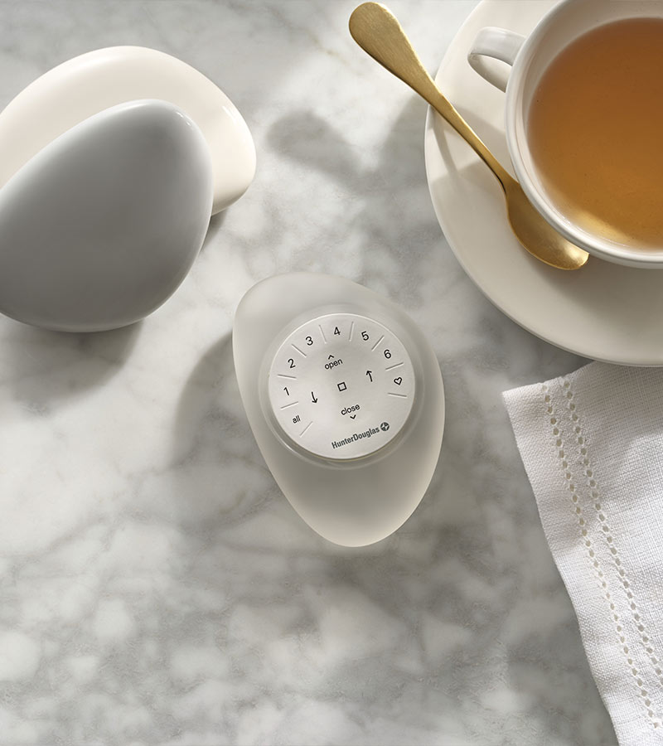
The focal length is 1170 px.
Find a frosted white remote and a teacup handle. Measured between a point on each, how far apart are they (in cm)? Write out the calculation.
Frosted white remote: pixel (340, 402), depth ≈ 43.8 cm
Teacup handle: pixel (496, 50), depth ≈ 41.5 cm
Difference in the image plane ≈ 13.7 cm
Depth difference = 43.8 − 41.5 = 2.3 cm
Distance = √(difference in the image plane² + depth difference²) = √(13.7² + 2.3²) = 13.9 cm
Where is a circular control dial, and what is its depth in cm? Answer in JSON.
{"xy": [341, 386], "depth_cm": 44.0}
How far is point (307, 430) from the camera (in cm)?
43.7
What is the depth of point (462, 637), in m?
0.475
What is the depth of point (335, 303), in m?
0.456
